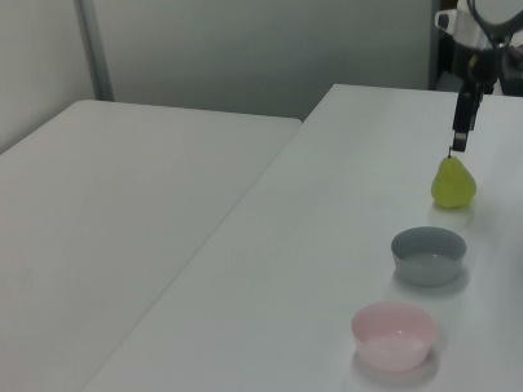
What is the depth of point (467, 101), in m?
1.234
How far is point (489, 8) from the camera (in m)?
1.060
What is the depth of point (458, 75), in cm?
125.2
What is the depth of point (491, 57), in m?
1.222
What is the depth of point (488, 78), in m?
1.242
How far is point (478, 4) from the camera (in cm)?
107.2
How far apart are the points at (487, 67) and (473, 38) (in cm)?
5.6
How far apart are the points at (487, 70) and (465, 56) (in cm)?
4.1
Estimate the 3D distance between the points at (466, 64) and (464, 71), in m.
0.013
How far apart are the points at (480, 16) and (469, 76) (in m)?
0.170
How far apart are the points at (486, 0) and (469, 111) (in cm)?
21.0
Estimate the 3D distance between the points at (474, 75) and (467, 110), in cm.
5.5
